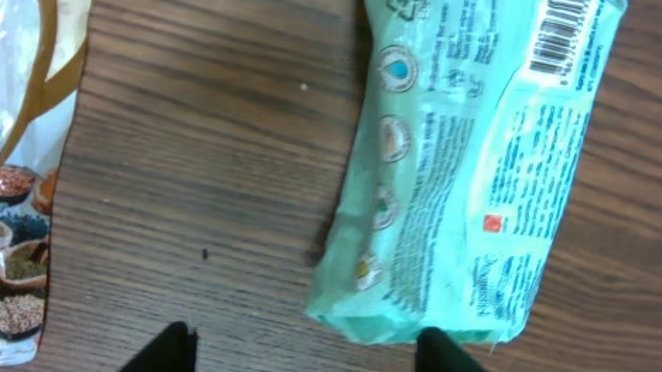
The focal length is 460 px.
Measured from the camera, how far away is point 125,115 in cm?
14.9

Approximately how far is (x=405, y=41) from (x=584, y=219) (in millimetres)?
100

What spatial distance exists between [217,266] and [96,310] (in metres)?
0.05

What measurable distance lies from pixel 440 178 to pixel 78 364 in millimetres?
148

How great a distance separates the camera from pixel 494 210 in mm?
136

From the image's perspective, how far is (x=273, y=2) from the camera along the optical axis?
0.474 ft

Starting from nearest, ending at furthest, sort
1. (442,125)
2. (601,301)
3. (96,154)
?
1. (442,125)
2. (96,154)
3. (601,301)

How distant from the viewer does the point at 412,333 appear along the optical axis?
0.458 feet

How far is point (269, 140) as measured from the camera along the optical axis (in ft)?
0.51

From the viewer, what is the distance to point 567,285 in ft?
0.58

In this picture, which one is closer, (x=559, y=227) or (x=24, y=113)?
(x=24, y=113)

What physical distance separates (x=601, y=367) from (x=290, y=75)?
0.17m

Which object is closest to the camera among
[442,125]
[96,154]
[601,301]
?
[442,125]

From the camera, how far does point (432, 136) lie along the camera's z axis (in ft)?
0.42

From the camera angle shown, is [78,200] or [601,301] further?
[601,301]

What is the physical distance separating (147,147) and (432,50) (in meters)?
0.10

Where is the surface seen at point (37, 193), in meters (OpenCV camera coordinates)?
(-0.096, 0.002, 0.146)

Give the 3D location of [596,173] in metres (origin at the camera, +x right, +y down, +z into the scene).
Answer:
(0.095, -0.005, 0.166)

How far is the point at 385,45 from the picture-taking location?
0.13 m

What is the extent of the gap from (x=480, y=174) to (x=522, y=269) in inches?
1.40

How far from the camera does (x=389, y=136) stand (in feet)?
0.42

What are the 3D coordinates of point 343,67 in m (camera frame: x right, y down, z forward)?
(0.004, -0.039, 0.151)
